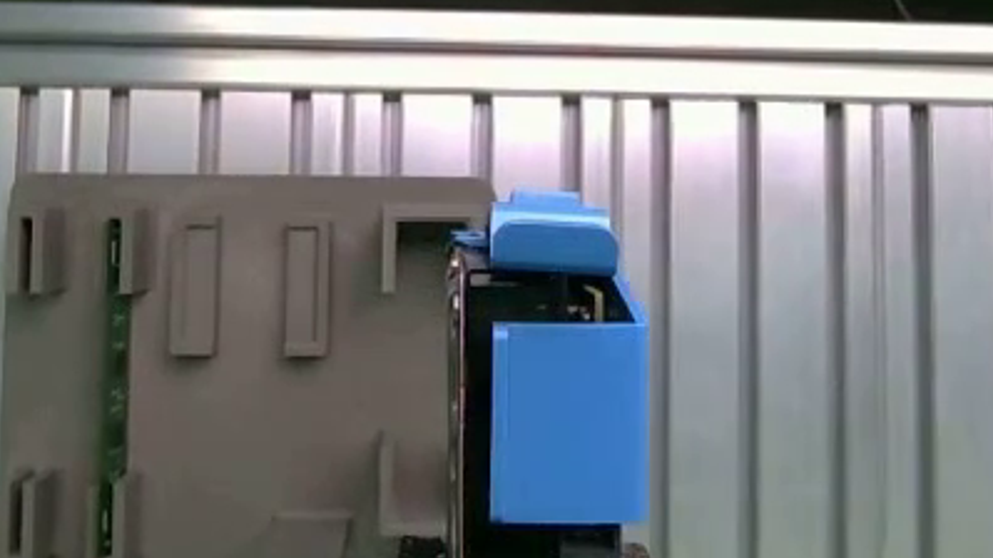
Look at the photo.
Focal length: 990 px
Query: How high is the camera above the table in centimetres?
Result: roughly 43.1 cm
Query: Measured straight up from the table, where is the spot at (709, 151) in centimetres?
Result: roughly 0.0 cm
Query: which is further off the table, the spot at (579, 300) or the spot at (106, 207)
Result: the spot at (579, 300)
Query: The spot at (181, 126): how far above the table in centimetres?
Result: roughly 0.0 cm
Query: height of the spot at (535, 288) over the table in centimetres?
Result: roughly 30.4 cm
